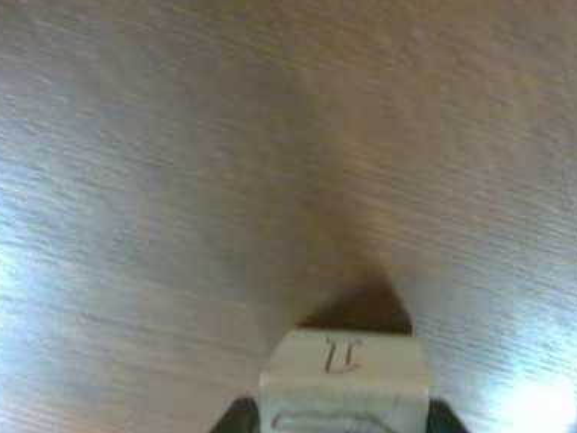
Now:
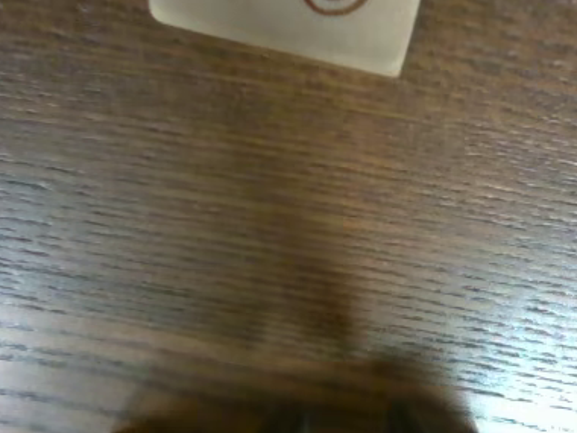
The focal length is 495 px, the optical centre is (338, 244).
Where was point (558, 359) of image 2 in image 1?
out of view
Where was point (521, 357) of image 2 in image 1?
out of view
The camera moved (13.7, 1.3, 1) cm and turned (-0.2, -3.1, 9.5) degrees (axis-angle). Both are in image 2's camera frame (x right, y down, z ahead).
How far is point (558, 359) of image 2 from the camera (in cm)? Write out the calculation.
In image 1: out of view, so can't triangulate
Estimated depth ≈ 10.9 cm
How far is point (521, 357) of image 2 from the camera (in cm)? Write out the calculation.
In image 1: out of view, so can't triangulate
Estimated depth ≈ 10.9 cm
